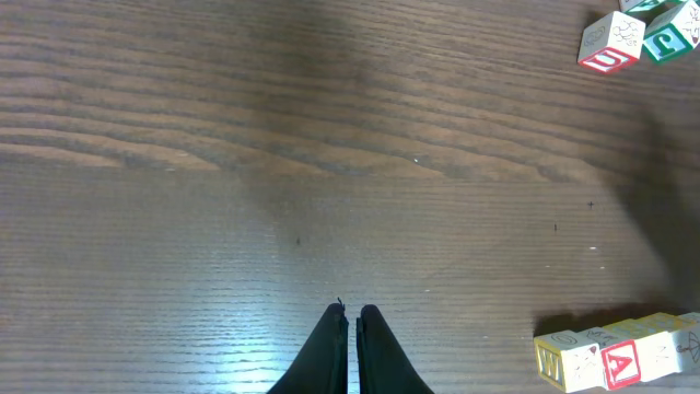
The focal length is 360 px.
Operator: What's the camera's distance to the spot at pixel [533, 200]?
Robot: 278 millimetres.
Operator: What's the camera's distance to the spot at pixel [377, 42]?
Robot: 263 millimetres.
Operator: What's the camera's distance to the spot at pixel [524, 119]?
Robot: 280 millimetres.
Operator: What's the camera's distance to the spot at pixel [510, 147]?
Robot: 277 millimetres.
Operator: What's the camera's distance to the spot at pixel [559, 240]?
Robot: 280 millimetres.
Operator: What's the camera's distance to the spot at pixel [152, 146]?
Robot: 232 millimetres.
